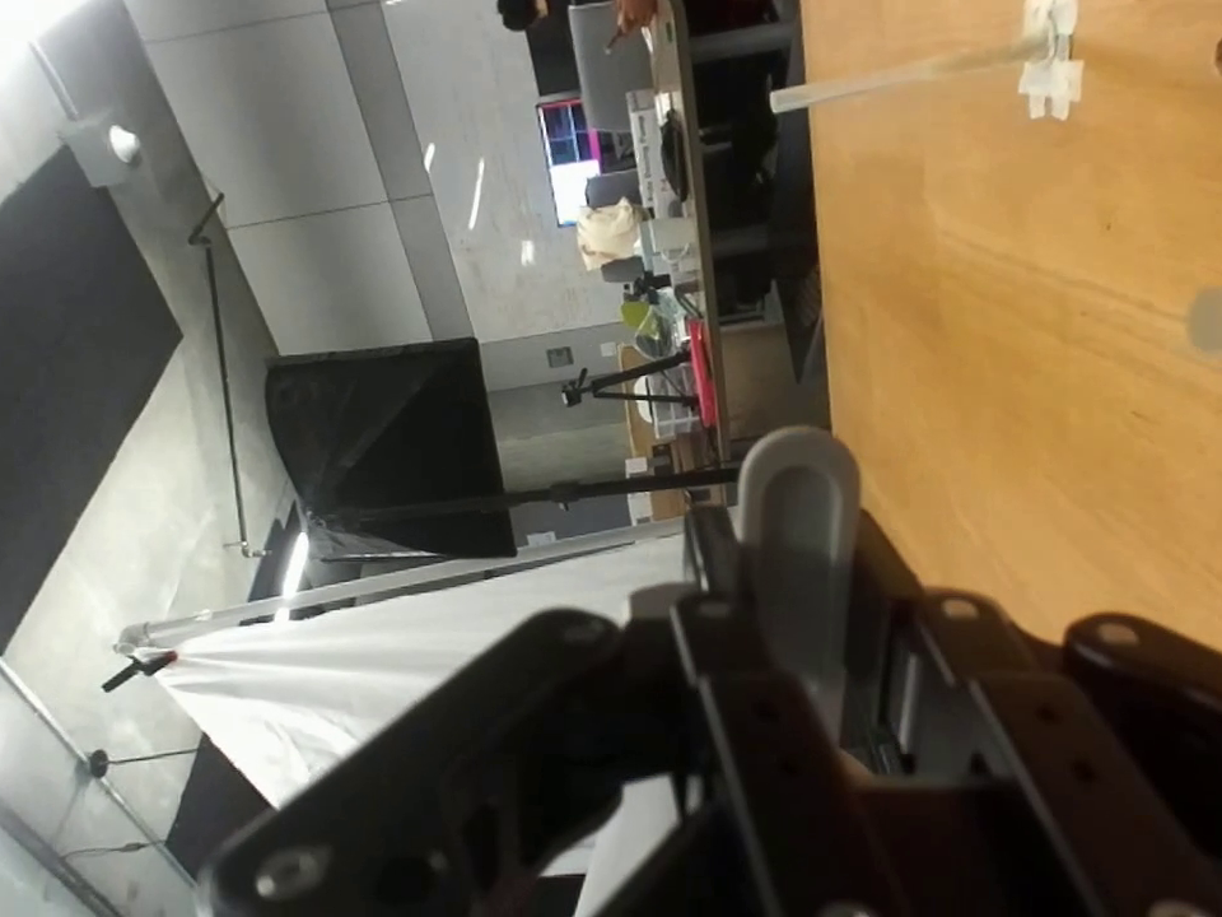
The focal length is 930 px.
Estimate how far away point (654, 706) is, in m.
0.121
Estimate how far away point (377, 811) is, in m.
0.089
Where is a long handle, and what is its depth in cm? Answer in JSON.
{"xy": [946, 61], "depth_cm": 32.1}
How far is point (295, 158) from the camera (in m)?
4.690
